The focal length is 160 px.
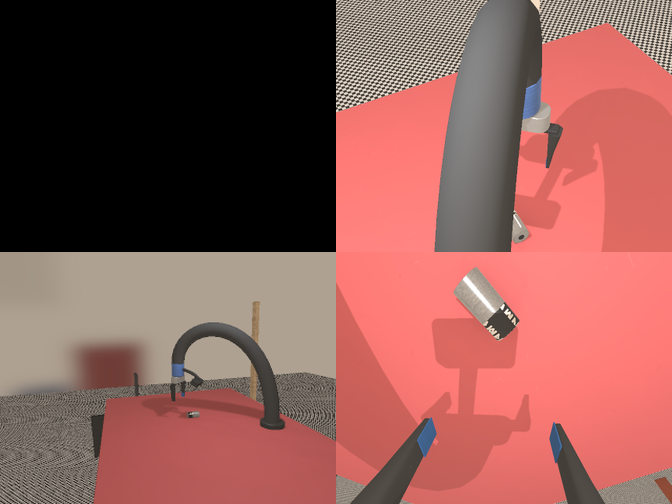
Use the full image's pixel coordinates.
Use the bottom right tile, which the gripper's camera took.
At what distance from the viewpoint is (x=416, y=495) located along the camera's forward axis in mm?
345

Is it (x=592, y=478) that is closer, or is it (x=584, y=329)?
(x=584, y=329)

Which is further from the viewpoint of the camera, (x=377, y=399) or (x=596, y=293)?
(x=377, y=399)

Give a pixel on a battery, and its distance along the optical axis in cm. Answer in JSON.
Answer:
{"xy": [486, 304], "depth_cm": 11.6}

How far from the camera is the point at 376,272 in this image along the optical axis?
0.129 m

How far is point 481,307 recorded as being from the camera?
117 mm

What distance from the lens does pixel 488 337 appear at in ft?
0.510

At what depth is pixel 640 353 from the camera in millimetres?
160

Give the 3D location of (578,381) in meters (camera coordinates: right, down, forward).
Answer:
(0.085, 0.004, 0.180)

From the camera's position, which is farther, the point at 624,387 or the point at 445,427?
the point at 445,427

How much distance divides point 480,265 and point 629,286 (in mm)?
123

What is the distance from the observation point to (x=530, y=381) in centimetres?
18.1

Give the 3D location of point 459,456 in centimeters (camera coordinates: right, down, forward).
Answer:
(-7.5, 13.1, 26.3)

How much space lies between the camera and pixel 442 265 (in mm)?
125

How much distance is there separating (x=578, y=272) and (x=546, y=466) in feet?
0.919

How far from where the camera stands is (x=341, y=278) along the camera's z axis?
132 millimetres

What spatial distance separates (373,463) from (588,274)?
0.413 m

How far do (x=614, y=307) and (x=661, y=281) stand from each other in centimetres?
3.7
